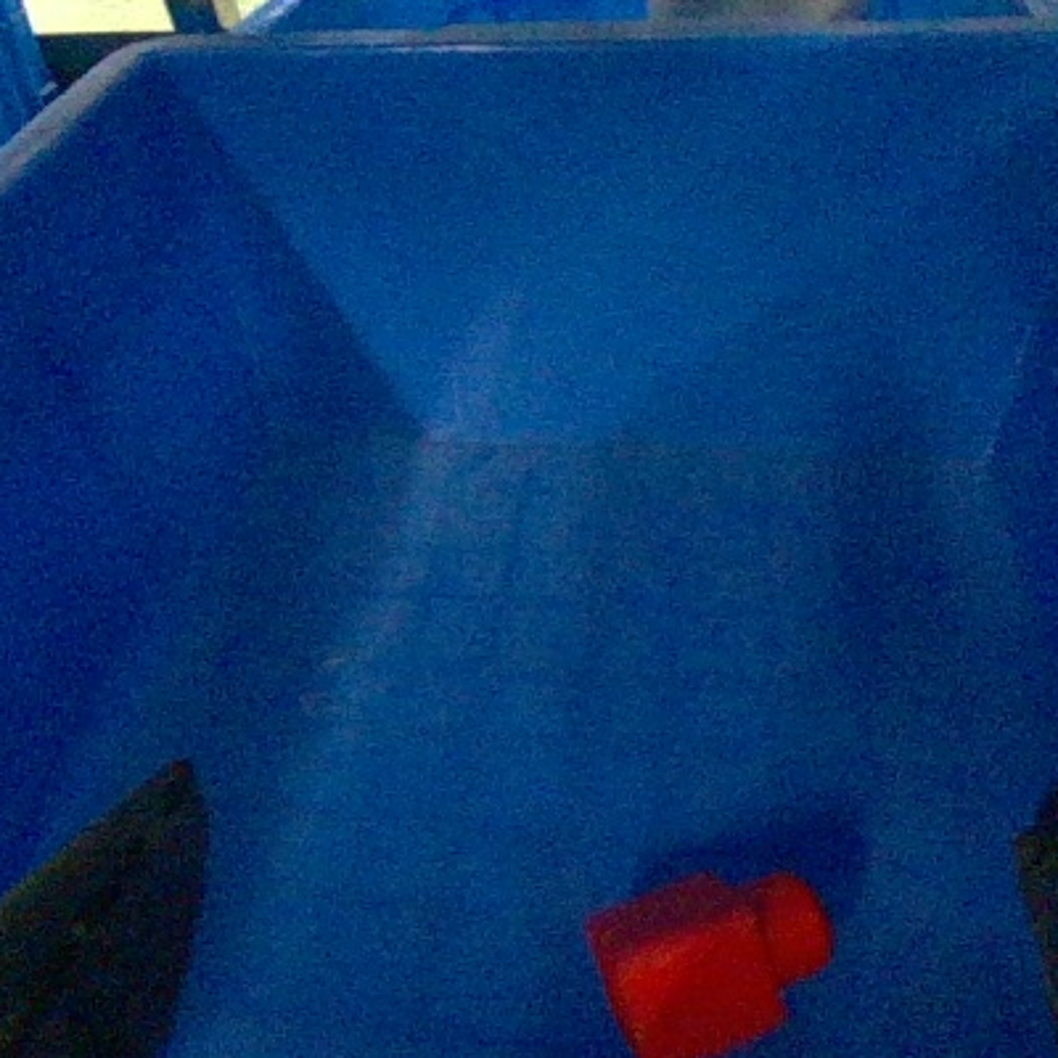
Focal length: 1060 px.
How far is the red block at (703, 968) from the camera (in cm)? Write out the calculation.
Real span: about 6.1 cm
Opposite edges: (613, 1006), (830, 915)
Apparent span = sqrt((830 - 613)^2 + (1006 - 915)^2) = 235 px
Distance from the camera = focal length * real span / apparent span = 1060 * 6.1 / 235 = 27.5 cm
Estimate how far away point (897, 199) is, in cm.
37.0
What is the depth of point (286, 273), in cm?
42.3
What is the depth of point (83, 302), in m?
0.324
